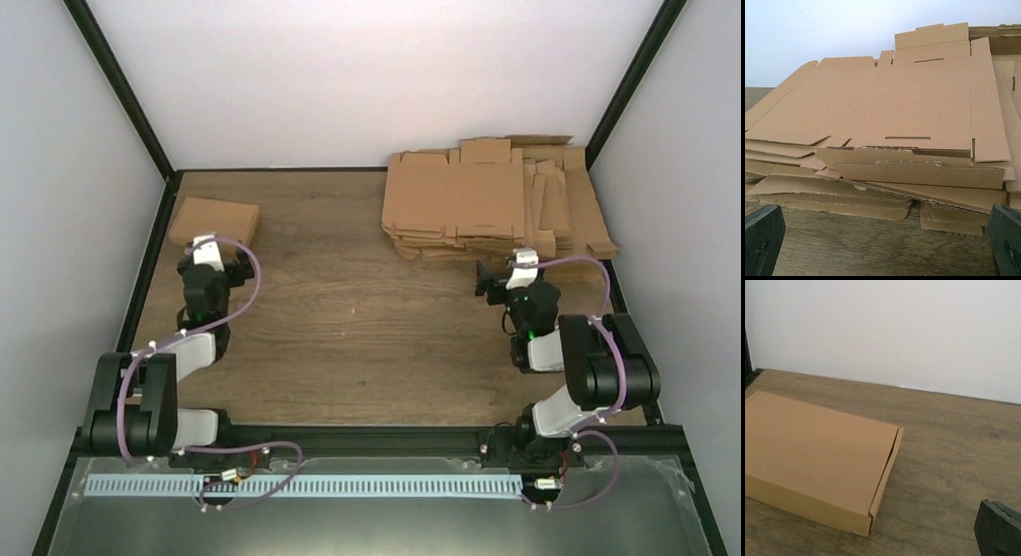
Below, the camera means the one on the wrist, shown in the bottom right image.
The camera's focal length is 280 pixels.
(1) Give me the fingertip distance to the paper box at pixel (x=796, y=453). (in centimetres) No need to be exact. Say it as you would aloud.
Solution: Twenty centimetres
